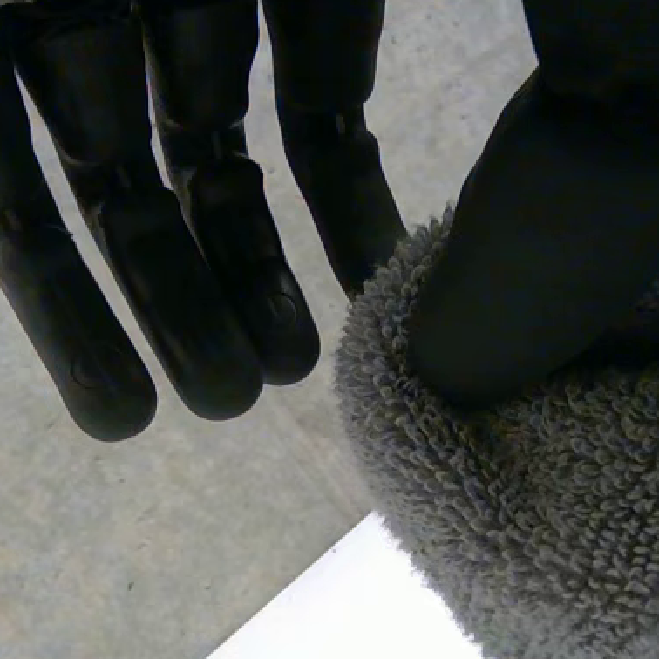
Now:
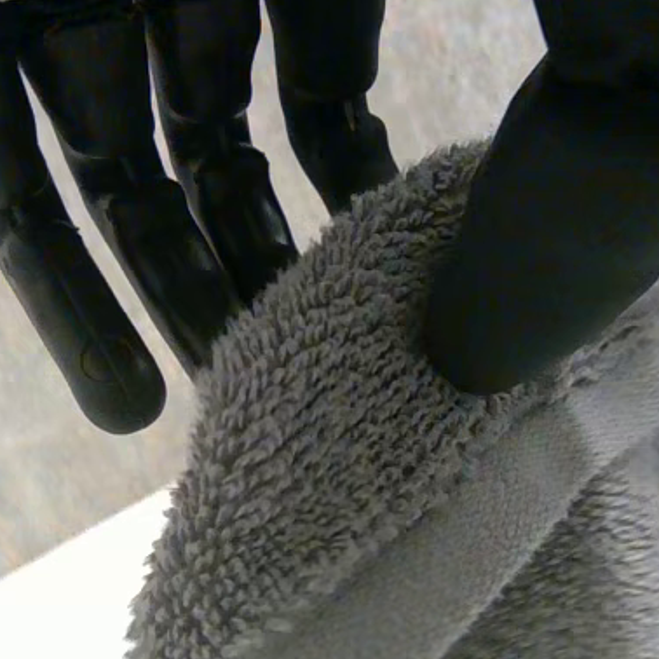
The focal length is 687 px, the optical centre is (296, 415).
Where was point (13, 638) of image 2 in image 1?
out of view
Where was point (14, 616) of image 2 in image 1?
out of view
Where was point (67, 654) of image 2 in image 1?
out of view
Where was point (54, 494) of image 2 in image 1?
out of view
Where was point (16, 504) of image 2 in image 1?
out of view
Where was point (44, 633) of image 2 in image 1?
out of view
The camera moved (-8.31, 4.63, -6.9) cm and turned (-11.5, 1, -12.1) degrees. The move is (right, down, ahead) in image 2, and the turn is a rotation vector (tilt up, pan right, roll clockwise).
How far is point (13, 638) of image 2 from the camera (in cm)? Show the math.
Same point in image 1: out of view, so can't triangulate
Estimated depth ≈ 57.6 cm
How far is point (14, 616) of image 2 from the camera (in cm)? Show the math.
Same point in image 1: out of view, so can't triangulate
Estimated depth ≈ 61.6 cm
